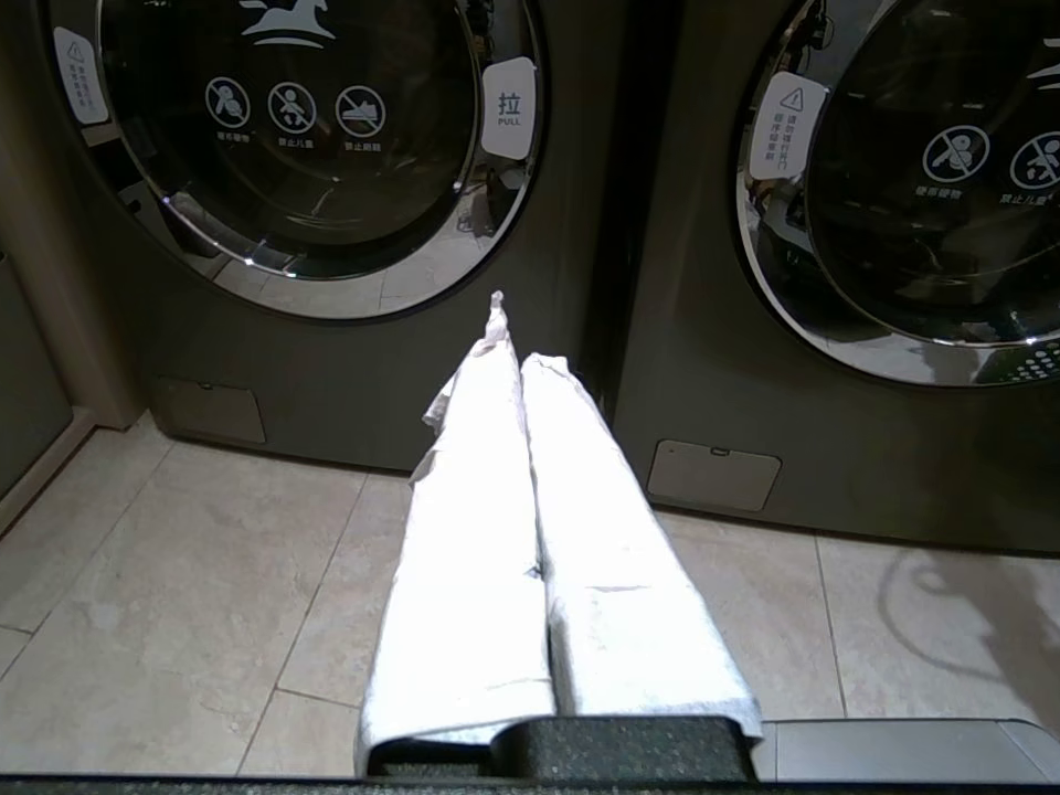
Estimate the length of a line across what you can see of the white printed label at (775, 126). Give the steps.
Physical span ≈ 5.6 cm
Edge pixels: (756, 120), (811, 137)
Apparent span = √((811 - 756)² + (137 - 120)²) = 58 px
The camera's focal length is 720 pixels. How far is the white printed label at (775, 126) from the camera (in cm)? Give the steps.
Distance from the camera = focal length × physical span / apparent span = 720 × 5.6 / 58 = 69.5 cm
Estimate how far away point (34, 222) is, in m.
0.941
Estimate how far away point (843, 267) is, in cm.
76.1
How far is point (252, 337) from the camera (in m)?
0.999
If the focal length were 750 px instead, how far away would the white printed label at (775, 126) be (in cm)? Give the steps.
Distance from the camera = focal length × physical span / apparent span = 750 × 5.6 / 58 = 72.4 cm
